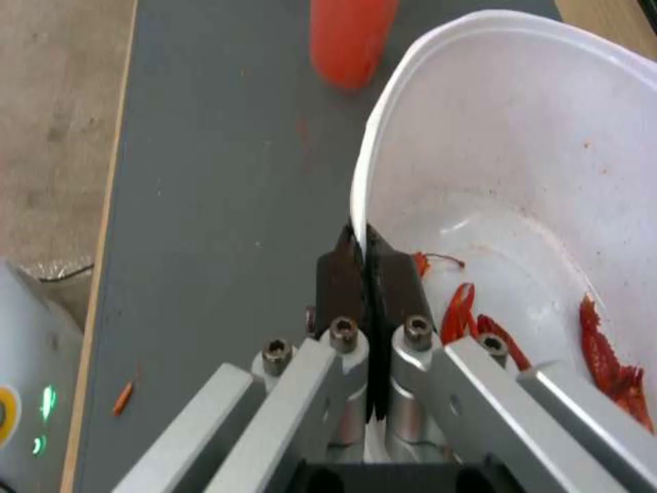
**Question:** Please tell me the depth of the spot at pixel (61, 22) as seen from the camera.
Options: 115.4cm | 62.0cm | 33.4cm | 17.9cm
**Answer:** 115.4cm

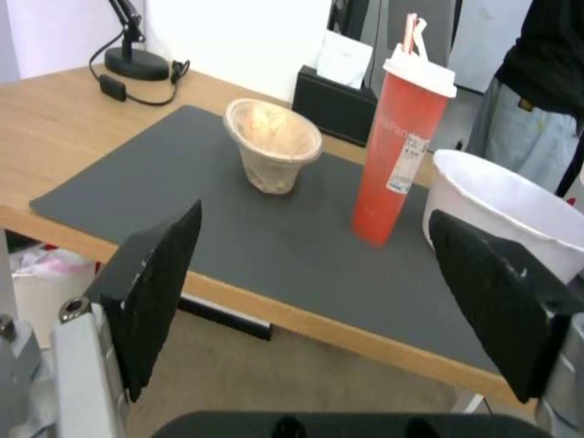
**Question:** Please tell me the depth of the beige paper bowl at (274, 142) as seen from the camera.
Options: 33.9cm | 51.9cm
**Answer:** 51.9cm

